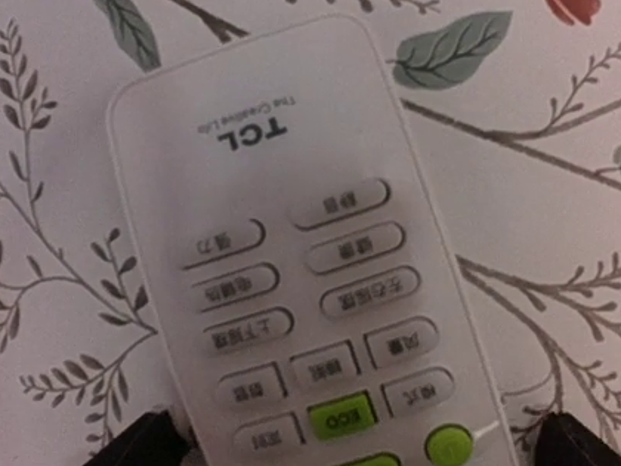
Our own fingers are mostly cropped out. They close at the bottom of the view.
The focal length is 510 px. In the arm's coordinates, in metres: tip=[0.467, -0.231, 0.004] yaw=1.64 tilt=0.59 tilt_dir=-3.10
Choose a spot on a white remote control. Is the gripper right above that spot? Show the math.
White remote control: at (331, 372)
Spot straight below the gripper: (356, 449)
Gap right in the picture: about -0.005 m
Gap up in the picture: about 0.019 m
Picture right, in the arm's axes = (cos(yaw), sin(yaw)) = (cos(1.64), sin(1.64)) = (-0.069, 0.998)
Picture up, in the arm's axes = (-sin(yaw), cos(yaw)) = (-0.998, -0.069)
Move = gap right * picture right + gap up * picture up = -0.005 * (-0.069, 0.998) + 0.019 * (-0.998, -0.069) = (-0.019, -0.006) m
Target = tip + move = (0.467, -0.231) + (-0.019, -0.006) = (0.448, -0.237) m
Distance to move = sqrt((-0.019)^2 + (-0.006)^2) = 0.01992 m
Lined up (within 0.02 m)? 0.01992 < 0.02, so yes
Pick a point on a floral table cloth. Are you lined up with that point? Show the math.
Floral table cloth: at (598, 17)
Spot straight below the gripper: (356, 449)
Gap right in the picture: about 0.059 m
Gap up in the picture: about 0.096 m
Picture right, in the arm's axes = (cos(yaw), sin(yaw)) = (cos(1.64), sin(1.64)) = (-0.069, 0.998)
Picture up, in the arm's axes = (-sin(yaw), cos(yaw)) = (-0.998, -0.069)
Move = gap right * picture right + gap up * picture up = 0.059 * (-0.069, 0.998) + 0.096 * (-0.998, -0.069) = (-0.100, 0.052) m
Target = tip + move = (0.467, -0.231) + (-0.100, 0.052) = (0.367, -0.179) m
Distance to move = sqrt((-0.100)^2 + 0.052^2) = 0.113 m
Lined up (within 0.02 m)? 0.113 >= 0.02, so no
